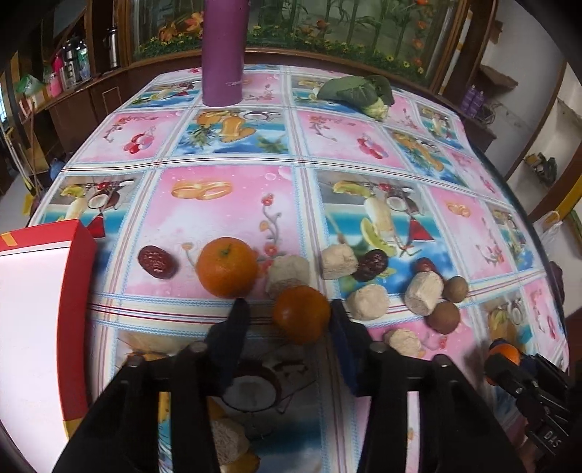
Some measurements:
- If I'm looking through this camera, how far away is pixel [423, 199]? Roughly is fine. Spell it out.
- eight inches
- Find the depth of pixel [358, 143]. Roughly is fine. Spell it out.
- ten inches
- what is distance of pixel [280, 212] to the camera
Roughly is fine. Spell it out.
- seven inches
